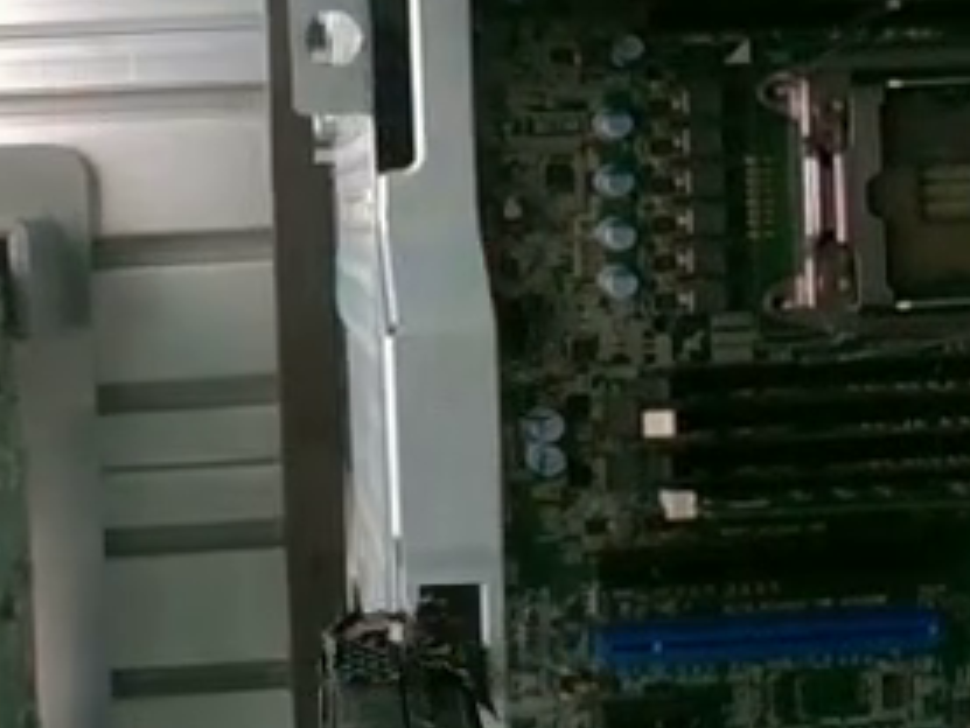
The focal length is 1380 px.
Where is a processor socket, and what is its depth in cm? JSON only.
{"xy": [954, 187], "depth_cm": 36.3}
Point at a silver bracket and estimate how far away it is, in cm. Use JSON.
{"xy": [330, 40], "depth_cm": 22.3}
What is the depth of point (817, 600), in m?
0.368
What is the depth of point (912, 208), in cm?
36.2
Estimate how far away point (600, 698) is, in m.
0.366
